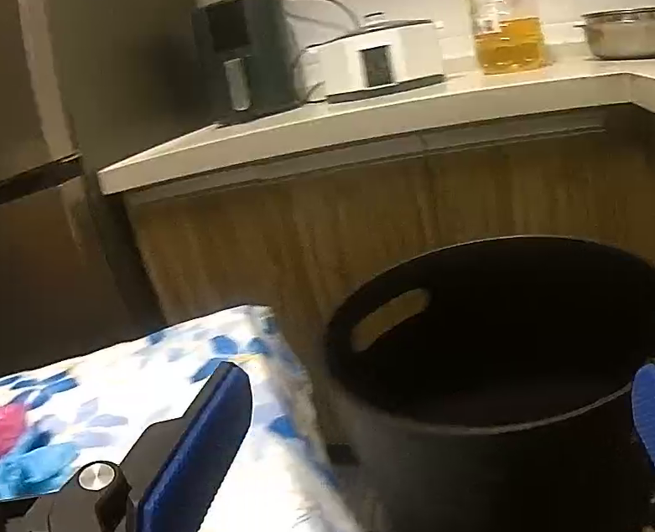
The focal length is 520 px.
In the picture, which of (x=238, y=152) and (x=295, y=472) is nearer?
(x=295, y=472)

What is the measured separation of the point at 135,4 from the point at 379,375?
1.09 m

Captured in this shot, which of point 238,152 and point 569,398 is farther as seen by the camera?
point 238,152

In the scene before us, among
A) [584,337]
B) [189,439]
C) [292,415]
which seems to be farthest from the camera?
[292,415]

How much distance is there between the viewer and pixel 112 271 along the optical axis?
0.99 meters

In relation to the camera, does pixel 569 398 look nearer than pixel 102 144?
Yes

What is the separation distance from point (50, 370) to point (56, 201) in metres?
0.44

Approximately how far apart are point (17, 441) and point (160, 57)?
105.1 cm

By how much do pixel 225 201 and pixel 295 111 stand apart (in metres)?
0.25

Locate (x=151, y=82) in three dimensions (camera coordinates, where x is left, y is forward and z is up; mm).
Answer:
(438, 1140, 422)

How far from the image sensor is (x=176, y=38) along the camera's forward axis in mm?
1240

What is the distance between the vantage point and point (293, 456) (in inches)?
13.94

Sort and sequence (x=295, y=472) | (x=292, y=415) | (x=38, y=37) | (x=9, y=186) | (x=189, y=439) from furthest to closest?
(x=9, y=186)
(x=38, y=37)
(x=292, y=415)
(x=295, y=472)
(x=189, y=439)

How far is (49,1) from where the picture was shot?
802 mm

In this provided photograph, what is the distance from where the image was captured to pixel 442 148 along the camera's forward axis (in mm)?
793

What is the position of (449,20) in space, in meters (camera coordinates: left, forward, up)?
(-0.288, 1.184, 0.624)

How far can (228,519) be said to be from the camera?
0.30 meters

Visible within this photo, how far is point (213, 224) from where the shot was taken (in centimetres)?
96.0

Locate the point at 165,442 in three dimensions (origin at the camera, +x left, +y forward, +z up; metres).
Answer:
(0.031, 0.088, -0.032)

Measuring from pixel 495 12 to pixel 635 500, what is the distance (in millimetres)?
998

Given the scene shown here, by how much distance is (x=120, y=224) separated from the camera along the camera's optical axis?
1.01 meters

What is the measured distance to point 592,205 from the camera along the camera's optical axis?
760 mm

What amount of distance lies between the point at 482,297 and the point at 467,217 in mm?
444
